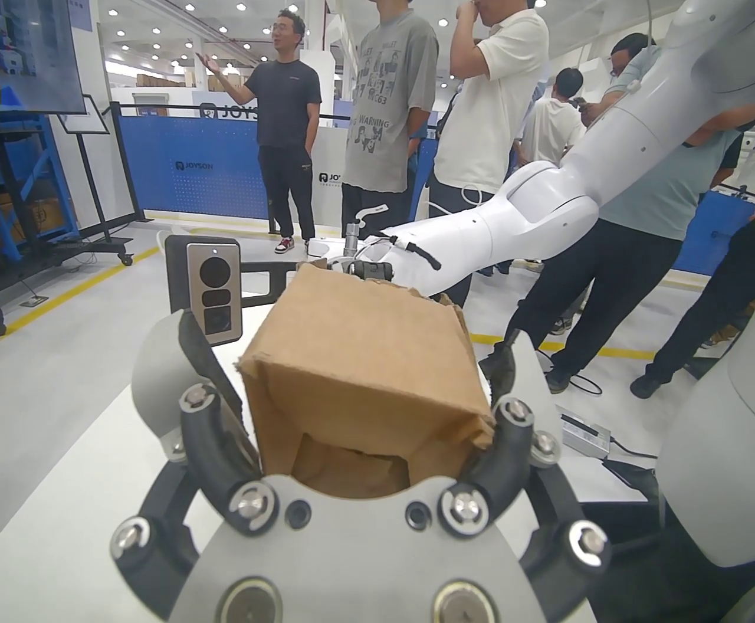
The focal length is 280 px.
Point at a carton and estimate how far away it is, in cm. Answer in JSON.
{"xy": [360, 366], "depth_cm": 8.3}
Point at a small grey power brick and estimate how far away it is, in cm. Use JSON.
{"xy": [584, 433], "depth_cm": 109.9}
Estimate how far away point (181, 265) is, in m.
0.161
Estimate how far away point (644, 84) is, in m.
0.296
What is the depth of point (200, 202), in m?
2.906
